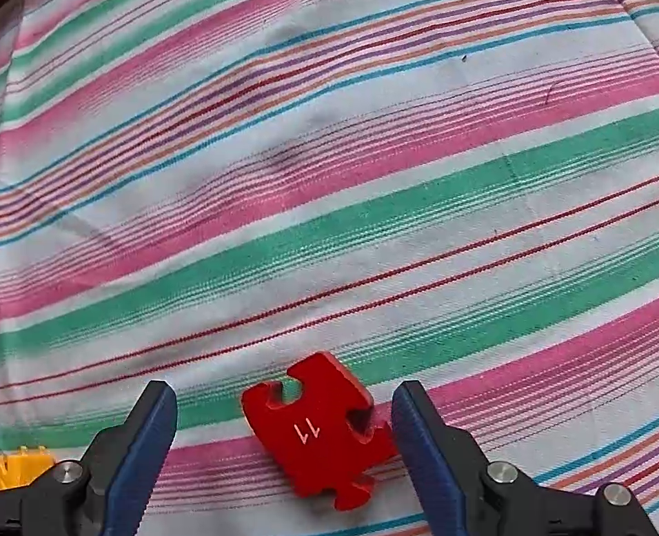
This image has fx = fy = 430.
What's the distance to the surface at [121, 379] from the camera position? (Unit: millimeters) 142
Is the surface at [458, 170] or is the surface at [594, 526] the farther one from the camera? surface at [458, 170]
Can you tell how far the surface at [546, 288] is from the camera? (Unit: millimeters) 121
